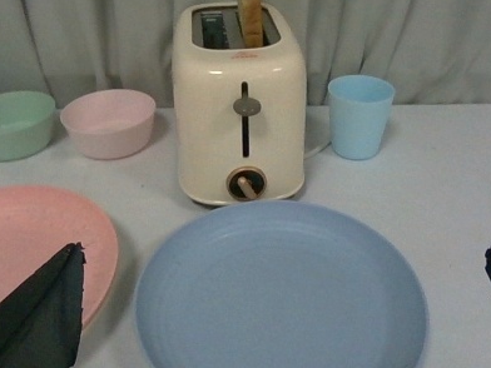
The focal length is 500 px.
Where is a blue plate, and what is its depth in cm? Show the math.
Position in the image: (282, 317)
Edge pixels: (135, 314), (426, 314)
Apparent span = 426 - 135 = 291 px
True span: about 22.2 cm
Depth = focal length * true span / apparent span = 500 * 22.2 / 291 = 38.1 cm
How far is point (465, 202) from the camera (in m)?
0.538
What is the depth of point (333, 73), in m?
0.700
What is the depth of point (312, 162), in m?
0.609
